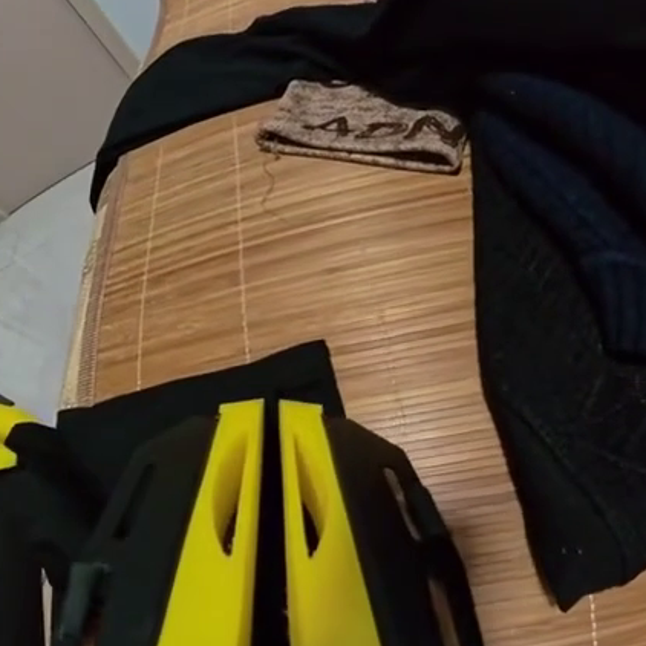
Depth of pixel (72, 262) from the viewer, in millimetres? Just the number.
1503
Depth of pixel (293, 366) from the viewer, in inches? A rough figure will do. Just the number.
9
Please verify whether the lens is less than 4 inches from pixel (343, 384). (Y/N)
N
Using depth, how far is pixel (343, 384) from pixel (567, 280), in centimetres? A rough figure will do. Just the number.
12
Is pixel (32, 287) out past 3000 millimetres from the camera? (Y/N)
N
